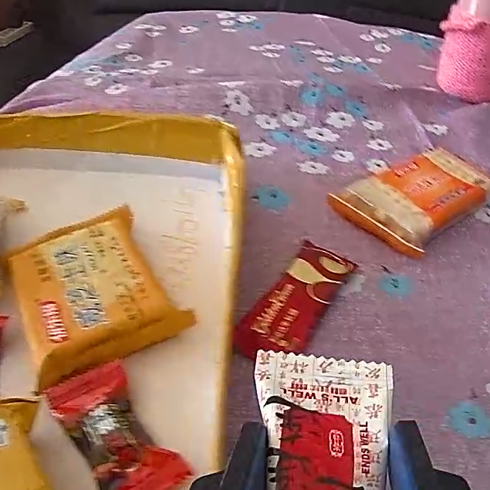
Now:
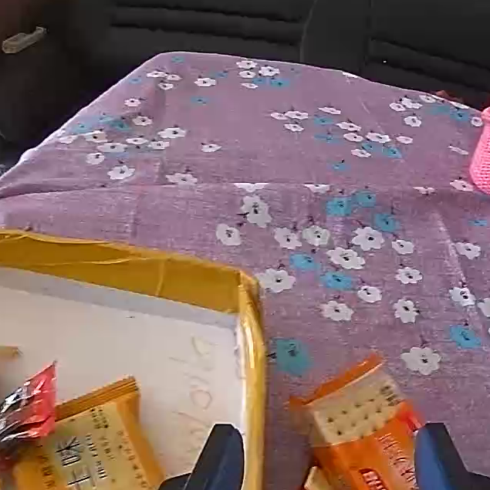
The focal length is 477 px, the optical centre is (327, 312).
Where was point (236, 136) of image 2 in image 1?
[219, 62]
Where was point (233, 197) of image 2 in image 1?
[217, 92]
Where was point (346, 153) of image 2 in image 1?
[319, 69]
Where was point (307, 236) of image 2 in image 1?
[285, 120]
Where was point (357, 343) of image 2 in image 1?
[332, 188]
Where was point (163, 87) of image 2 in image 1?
[150, 34]
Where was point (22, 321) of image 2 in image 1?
[29, 187]
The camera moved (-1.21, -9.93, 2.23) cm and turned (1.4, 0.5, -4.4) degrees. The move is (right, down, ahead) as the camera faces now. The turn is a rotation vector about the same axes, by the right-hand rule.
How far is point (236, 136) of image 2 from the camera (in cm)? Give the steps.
Match in image 1: (219, 62)
Lens distortion: too large to triangulate
Estimated depth ≈ 46.2 cm
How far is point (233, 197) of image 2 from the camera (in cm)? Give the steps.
Match in image 1: (217, 92)
Lens distortion: too large to triangulate
Estimated depth ≈ 35.5 cm
